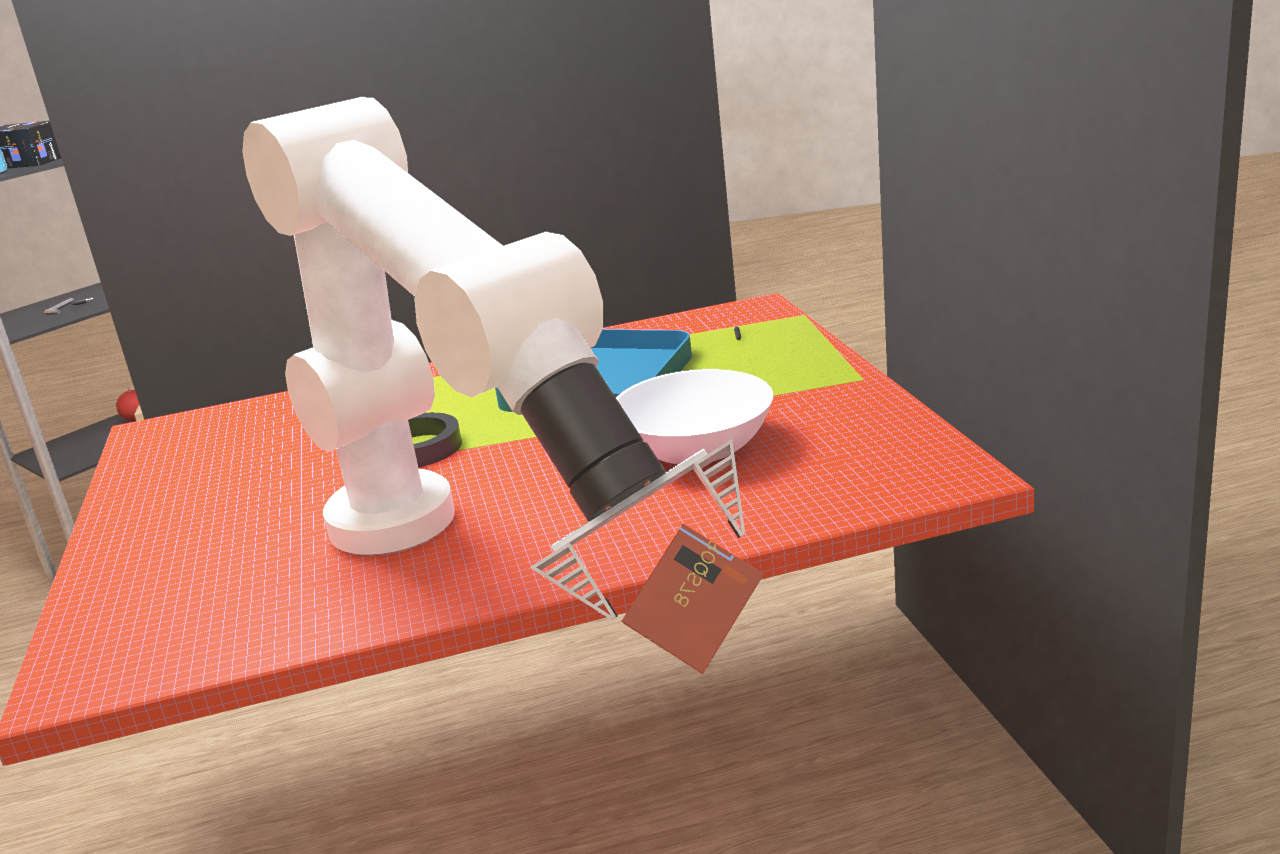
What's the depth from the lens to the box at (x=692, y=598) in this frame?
About 0.87 m.
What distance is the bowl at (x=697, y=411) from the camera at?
About 1.38 m.
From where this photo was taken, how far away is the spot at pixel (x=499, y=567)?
About 1.15 m.
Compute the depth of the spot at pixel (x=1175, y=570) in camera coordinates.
About 1.27 m.
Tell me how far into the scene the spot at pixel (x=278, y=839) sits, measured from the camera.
About 1.73 m.
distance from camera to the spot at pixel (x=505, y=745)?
About 1.86 m.
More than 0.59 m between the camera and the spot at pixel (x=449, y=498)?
Yes.
